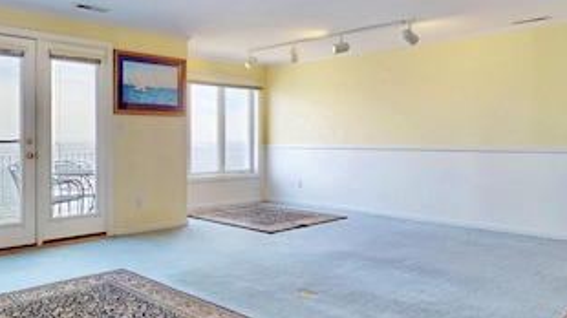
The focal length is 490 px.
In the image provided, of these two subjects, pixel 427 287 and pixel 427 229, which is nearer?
pixel 427 287

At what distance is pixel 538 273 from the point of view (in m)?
4.20

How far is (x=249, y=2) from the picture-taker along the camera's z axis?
4.50 metres

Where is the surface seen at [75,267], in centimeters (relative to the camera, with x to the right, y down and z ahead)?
(-171, 89, 380)

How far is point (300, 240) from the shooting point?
521 cm

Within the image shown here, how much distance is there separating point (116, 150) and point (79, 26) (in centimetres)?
133

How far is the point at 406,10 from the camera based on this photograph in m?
4.96

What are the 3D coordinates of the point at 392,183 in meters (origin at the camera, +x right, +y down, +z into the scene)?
(1.43, 0.35, 6.98)

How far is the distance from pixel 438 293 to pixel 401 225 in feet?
9.09

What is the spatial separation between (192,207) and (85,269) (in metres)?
3.39

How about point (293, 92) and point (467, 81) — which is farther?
point (293, 92)

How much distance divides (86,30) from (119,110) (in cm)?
89

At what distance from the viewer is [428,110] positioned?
6673mm

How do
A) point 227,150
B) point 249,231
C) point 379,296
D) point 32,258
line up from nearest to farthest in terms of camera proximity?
point 379,296 → point 32,258 → point 249,231 → point 227,150

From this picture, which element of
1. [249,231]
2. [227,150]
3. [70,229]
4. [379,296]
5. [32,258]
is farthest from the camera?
[227,150]

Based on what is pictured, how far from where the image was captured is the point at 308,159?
7.88m

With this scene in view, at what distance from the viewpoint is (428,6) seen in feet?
15.9

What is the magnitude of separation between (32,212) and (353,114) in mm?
4639

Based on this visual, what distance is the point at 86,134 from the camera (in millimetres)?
4935

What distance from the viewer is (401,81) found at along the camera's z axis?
271 inches

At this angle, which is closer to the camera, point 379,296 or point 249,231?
point 379,296

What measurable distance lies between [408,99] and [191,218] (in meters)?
3.29

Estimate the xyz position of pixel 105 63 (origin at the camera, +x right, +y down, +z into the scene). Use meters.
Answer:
(-1.92, -1.02, 5.07)
